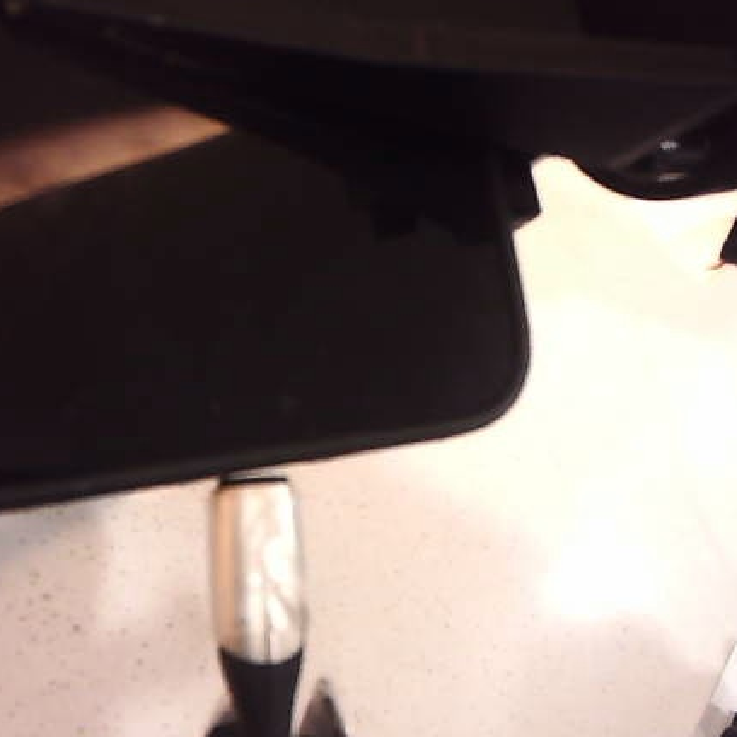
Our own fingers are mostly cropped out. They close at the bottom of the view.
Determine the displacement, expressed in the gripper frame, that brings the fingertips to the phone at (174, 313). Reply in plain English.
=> To touch the phone at (174, 313), the robot must shift its gripper 0.4 inches to the left, 1.9 inches up and 0.4 inches forward.
